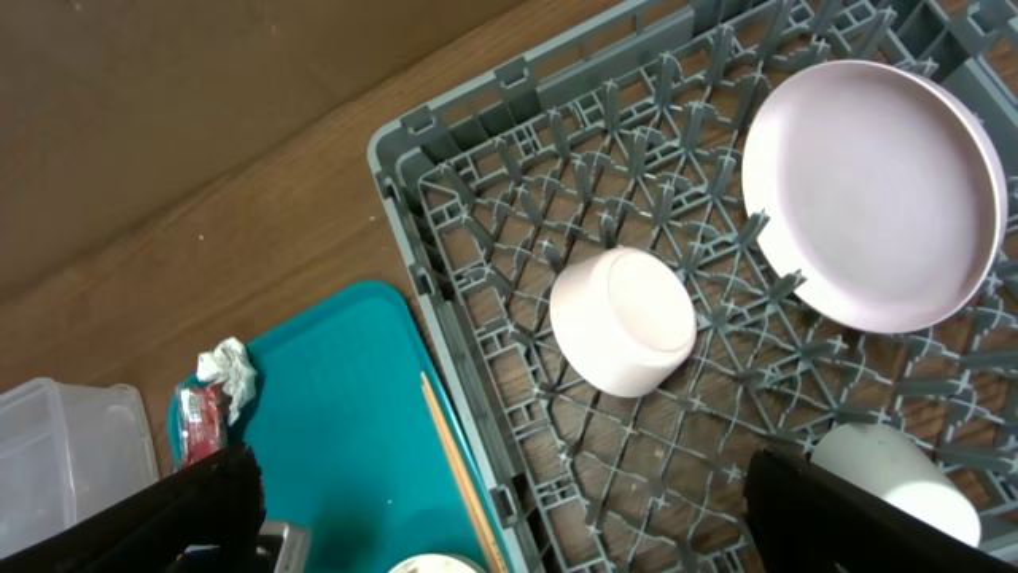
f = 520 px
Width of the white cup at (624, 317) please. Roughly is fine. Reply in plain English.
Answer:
The white cup at (624, 317) is roughly 11cm across.
